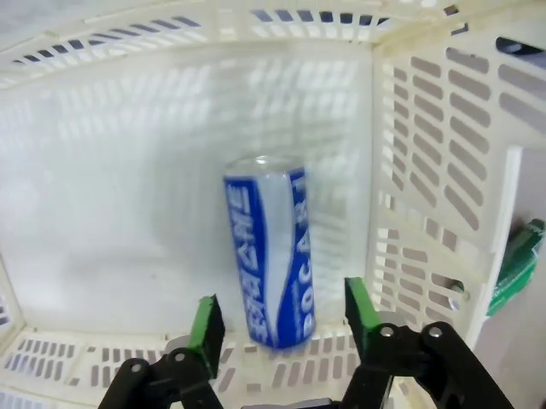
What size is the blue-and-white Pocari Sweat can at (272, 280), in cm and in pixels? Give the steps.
Real size ~ 14.1 cm
Edges: (263, 156), (277, 349)
Size in the image = sqrt((277 - 263)**2 + (349 - 156)**2) = 194 px
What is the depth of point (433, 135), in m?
0.152
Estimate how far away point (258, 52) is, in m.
0.194
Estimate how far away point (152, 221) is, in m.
0.224
